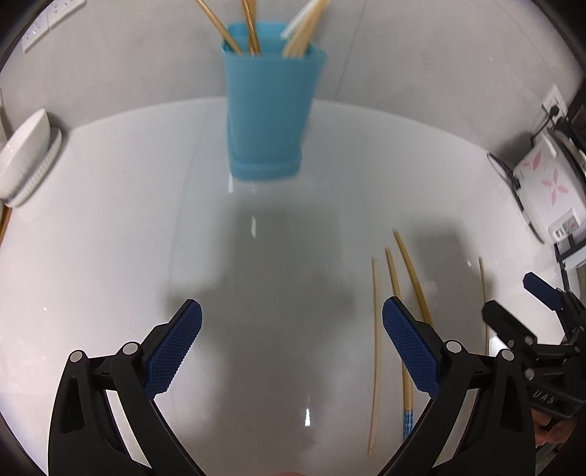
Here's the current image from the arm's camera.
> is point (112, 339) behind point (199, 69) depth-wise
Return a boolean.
false
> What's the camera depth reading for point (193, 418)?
approx. 12.5 centimetres
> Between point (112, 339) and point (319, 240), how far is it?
approx. 21.4 centimetres
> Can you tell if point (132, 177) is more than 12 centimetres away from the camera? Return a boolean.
true
